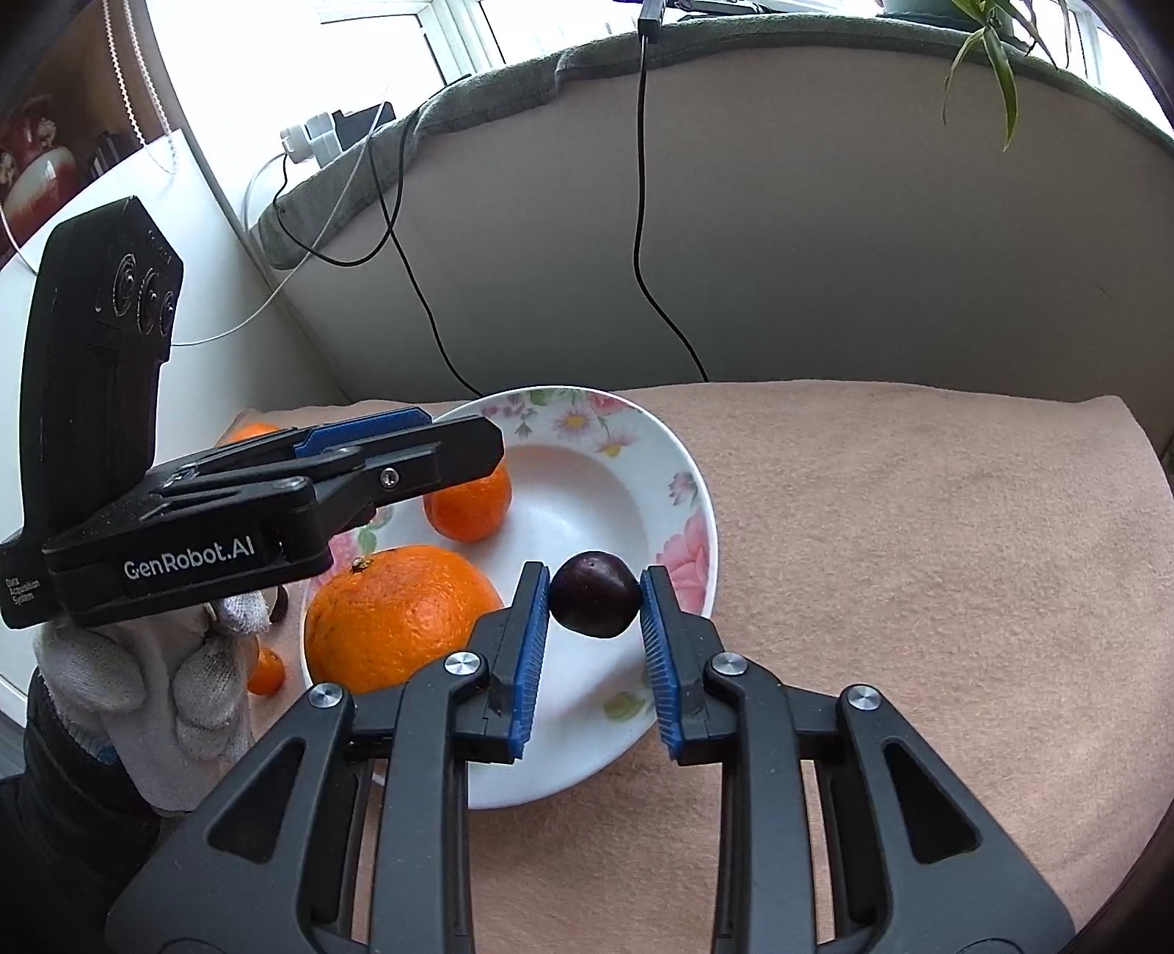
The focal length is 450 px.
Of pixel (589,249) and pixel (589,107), pixel (589,249) is lower.
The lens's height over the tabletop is 15 centimeters.
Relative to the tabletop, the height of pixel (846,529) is 0 centimeters.
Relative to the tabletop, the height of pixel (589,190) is 8 centimeters.
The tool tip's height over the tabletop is 4 centimeters.
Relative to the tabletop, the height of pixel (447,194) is 11 centimeters.
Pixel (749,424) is 0 centimeters above the tabletop.
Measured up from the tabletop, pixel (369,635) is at 6 centimeters.
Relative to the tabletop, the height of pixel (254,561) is 11 centimeters.
